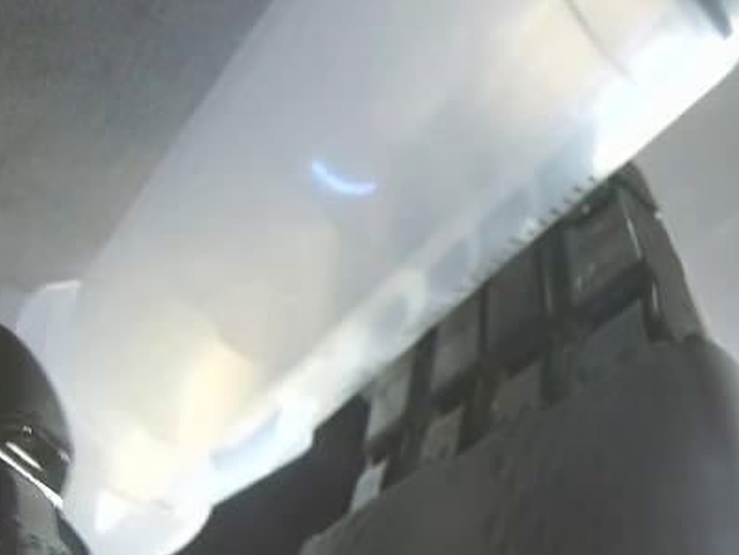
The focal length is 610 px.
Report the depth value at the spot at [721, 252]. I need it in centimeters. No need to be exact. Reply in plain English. The spot at [721, 252] lies at roughly 45cm from the camera.
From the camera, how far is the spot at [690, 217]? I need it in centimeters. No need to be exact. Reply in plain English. The camera depth at the spot at [690, 217] is 46cm.
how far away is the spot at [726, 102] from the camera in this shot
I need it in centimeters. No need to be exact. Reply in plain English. Relative to the camera, the spot at [726, 102] sits at a depth of 44cm.
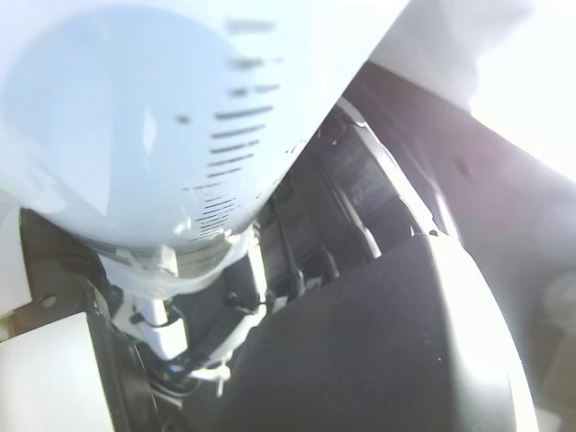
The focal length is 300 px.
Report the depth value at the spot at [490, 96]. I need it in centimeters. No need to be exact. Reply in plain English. The spot at [490, 96] lies at roughly 40cm from the camera.
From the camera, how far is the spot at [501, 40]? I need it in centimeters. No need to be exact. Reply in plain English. The camera depth at the spot at [501, 40] is 35cm.
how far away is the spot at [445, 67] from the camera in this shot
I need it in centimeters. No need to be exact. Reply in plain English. Relative to the camera, the spot at [445, 67] sits at a depth of 41cm.
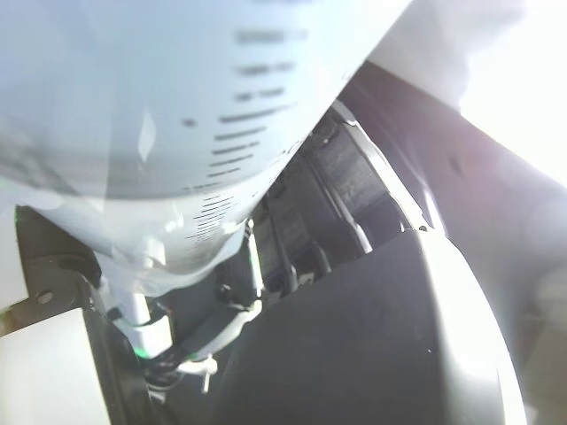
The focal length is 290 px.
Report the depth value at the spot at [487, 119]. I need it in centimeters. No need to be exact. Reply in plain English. The spot at [487, 119] lies at roughly 42cm from the camera.
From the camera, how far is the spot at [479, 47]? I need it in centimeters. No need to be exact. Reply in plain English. The camera depth at the spot at [479, 47] is 36cm.
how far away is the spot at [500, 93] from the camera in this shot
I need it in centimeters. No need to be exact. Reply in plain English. Relative to the camera, the spot at [500, 93] sits at a depth of 39cm.
